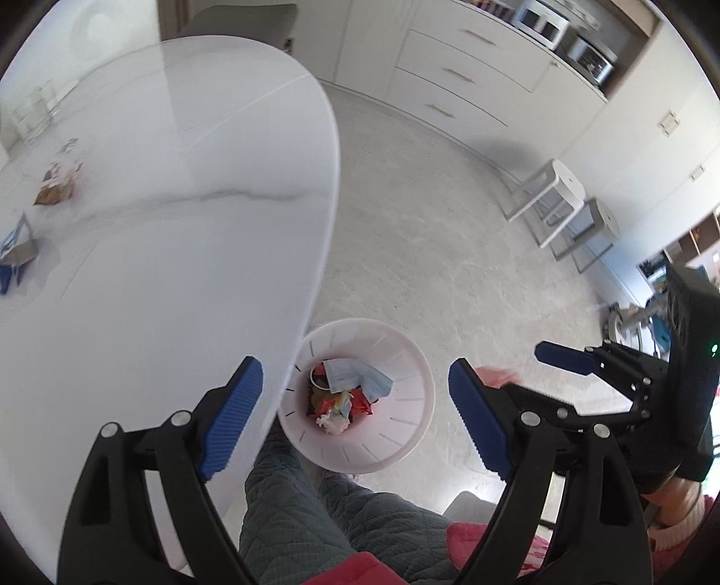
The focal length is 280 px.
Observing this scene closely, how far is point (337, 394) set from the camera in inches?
22.98

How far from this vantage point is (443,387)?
962mm

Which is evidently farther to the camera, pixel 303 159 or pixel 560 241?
pixel 560 241

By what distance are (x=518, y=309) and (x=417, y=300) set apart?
557mm

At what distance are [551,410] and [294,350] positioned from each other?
0.564ft

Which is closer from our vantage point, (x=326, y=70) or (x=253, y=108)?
(x=253, y=108)

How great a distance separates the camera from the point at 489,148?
1454 mm

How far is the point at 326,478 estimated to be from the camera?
0.746m

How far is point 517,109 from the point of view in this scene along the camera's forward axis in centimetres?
112.9

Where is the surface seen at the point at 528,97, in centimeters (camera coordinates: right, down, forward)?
(97.4, -109.9, 103.0)

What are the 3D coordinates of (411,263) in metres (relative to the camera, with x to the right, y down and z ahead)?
(0.237, -0.124, 1.129)

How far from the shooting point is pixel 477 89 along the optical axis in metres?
1.160

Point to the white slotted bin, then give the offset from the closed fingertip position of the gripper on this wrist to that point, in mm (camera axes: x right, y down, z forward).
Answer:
(405,432), offset (91, 214, 315)

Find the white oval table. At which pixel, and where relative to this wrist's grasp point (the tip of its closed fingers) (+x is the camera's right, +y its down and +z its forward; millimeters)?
(158, 215), offset (-179, -106, 68)

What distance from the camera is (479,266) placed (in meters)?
1.206

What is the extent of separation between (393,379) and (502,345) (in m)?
0.780

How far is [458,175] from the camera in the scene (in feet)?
4.705

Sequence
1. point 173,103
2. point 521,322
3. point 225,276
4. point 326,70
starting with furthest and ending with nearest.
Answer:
point 326,70, point 521,322, point 173,103, point 225,276

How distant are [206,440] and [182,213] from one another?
0.212 m
